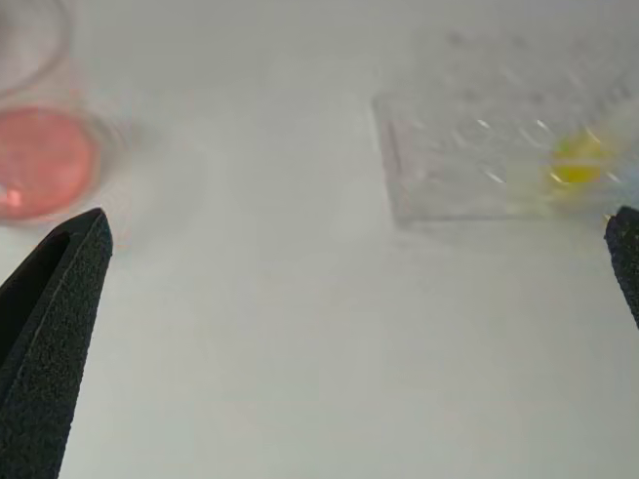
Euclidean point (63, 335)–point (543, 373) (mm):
303
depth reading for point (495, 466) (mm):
318
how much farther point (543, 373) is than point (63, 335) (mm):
249
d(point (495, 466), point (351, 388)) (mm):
82
